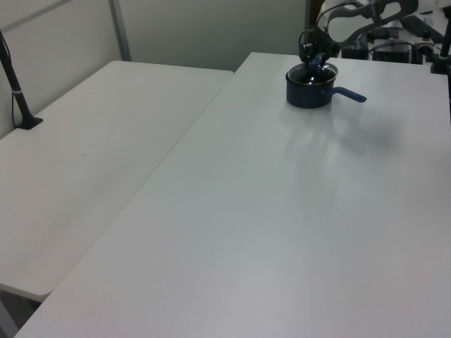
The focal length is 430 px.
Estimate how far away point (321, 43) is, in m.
1.334
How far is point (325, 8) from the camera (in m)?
1.247
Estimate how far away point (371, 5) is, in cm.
105.3
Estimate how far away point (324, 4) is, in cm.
125.0
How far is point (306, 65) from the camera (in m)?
1.433
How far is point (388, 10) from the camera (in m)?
1.028
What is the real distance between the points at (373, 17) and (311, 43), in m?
0.322
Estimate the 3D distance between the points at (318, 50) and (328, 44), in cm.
4.4
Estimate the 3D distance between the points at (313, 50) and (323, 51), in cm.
3.9
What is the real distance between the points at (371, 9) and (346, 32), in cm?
8.9
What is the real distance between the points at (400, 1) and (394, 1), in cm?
1.5
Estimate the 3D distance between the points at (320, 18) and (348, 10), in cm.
16.1
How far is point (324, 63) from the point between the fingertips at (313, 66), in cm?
3.8
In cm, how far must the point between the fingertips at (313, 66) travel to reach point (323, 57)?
4.6
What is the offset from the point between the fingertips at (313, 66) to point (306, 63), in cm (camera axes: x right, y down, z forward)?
-2.9, -0.3, -3.7
